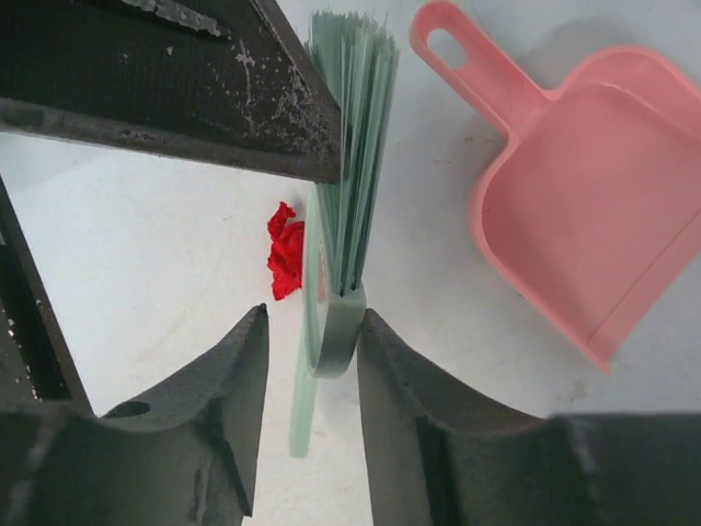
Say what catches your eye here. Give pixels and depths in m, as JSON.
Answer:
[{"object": "pink dustpan", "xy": [616, 197], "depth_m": 0.278}]

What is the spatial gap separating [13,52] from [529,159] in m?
0.263

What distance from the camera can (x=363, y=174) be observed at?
0.344 ft

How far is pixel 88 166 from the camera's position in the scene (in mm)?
273

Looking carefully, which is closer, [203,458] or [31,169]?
[203,458]

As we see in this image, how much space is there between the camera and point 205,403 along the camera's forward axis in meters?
0.074

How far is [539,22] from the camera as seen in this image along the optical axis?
280 mm

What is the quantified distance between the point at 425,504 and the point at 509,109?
0.755ft

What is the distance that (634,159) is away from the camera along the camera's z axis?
10.93 inches

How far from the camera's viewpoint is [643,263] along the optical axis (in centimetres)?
27.7

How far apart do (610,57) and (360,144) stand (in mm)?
217

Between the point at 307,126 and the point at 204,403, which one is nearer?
the point at 204,403

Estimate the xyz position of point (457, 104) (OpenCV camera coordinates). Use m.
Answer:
(0.061, -0.092, 0.278)

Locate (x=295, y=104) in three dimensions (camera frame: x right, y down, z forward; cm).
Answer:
(-1.1, -3.2, 9.5)

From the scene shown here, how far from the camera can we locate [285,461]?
27.2 centimetres

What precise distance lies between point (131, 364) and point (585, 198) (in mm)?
281

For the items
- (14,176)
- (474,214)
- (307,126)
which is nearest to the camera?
(307,126)

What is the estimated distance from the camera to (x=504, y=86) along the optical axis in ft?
0.811
